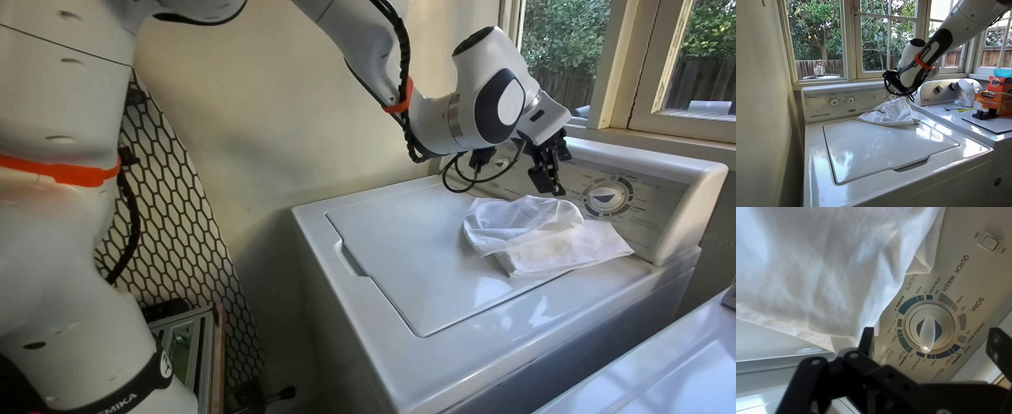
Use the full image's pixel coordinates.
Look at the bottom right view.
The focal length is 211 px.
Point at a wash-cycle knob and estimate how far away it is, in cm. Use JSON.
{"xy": [930, 328], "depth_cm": 24.9}
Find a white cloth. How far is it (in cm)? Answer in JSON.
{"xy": [828, 267], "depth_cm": 15.6}
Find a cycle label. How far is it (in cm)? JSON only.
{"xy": [911, 283], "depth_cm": 26.2}
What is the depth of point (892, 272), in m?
0.172
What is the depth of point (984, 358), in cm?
25.4
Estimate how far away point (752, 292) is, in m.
0.136
